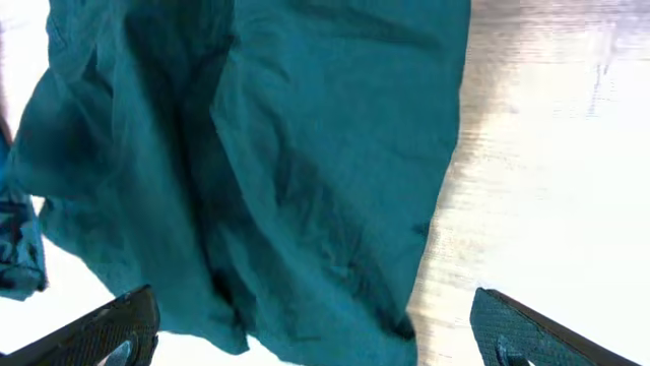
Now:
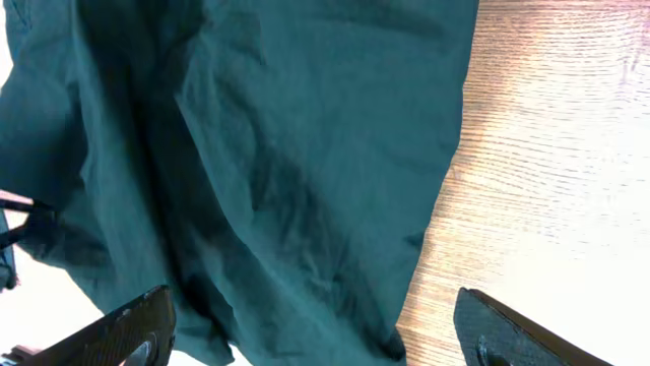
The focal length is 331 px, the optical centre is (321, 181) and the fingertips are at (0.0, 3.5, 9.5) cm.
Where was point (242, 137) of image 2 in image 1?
[266, 140]
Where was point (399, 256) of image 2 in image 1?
[407, 243]
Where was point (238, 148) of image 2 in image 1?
[263, 150]
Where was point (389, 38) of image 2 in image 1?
[393, 51]
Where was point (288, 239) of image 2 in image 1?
[308, 230]
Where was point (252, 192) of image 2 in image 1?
[276, 189]
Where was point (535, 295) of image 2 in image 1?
[531, 276]
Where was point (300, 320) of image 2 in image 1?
[317, 305]
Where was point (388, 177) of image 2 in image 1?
[396, 174]
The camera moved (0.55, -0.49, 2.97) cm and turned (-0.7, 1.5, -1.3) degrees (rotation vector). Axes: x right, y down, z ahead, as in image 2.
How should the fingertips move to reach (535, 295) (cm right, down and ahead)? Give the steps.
Same point in image 1: (531, 276)
Lens distortion: small
Corrected for the turn = (531, 276) rotated by (0.7, -1.5, 1.3) degrees = (516, 275)
Shift in y = 275 - 295 = -20 px
Pixels from centre = 275 - 181 = 94 px
Depth = (focal length * move down - pixels from centre * move ahead) / shift = (331 * (-0.49) - 94 * 2.97) / (-20) = (-162.19 - 279.18) / (-20) = -441.37 / (-20) = 22.1 cm
Right of the camera: about 14.5 cm
Down from the camera: about 7.7 cm
From the fingertips = (right, down, depth) - fingertips = (14.5, 7.7, 22.1) - (0.0, 3.5, 9.5) = (14.5, 4.2, 12.6) cm
Is that point where the fingertips would close? no
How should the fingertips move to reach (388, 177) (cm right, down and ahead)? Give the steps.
Same point in image 1: (396, 174)
Lens distortion: small
Corrected for the turn = (396, 174) rotated by (0.7, -1.5, 1.3) degrees = (387, 172)
Shift in y = 172 - 177 = -5 px, too small to triangulate
Depth: about 22.3 cm
Right of the camera = (x - centre x) * depth / focal length = (388 - 321) * 22.3 / 331 = 4.5 cm
Down from the camera = (y - centre y) * depth / focal length = (177 - 181) * 22.3 / 331 = -0.3 cm
From the fingertips = (right, down, depth) - fingertips = (4.5, -0.3, 22.3) - (0.0, 3.5, 9.5) = (4.5, -3.8, 12.8) cm
Is that point where the fingertips would close? no
